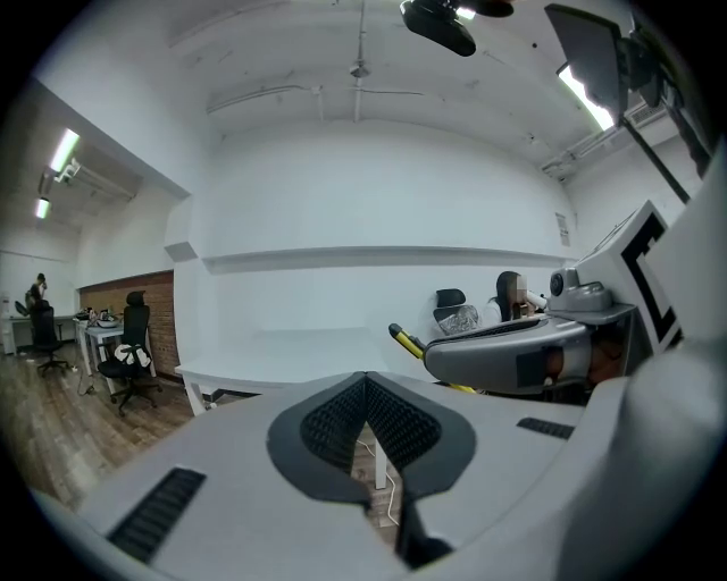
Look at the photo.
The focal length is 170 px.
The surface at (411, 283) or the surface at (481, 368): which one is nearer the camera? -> The surface at (481, 368)
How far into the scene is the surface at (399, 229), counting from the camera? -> Approximately 148 cm
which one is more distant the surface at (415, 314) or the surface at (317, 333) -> The surface at (415, 314)
